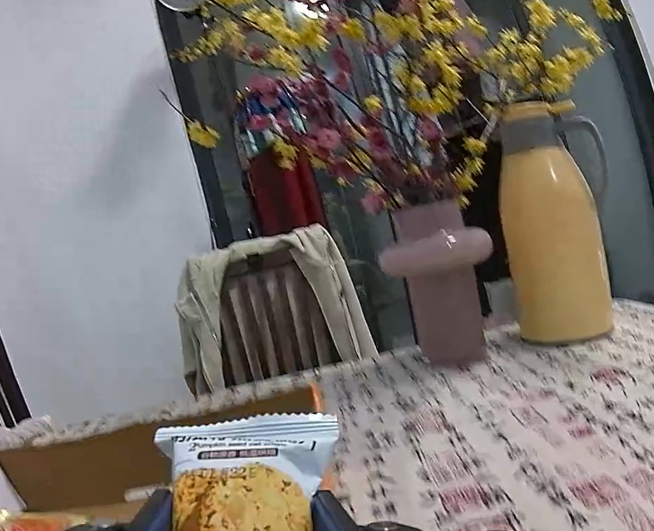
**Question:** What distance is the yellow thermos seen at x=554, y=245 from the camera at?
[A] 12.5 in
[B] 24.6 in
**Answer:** [B]

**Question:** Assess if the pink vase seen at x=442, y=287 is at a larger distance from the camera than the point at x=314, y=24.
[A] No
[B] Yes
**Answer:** [B]

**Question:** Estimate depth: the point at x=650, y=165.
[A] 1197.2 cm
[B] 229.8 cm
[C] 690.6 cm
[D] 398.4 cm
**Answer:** [B]

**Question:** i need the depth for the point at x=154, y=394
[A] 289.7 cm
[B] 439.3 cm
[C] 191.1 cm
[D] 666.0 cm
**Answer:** [C]

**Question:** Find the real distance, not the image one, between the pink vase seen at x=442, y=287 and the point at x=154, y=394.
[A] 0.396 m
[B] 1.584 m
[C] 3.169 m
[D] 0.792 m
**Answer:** [B]

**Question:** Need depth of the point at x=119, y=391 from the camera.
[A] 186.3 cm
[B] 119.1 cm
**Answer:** [A]

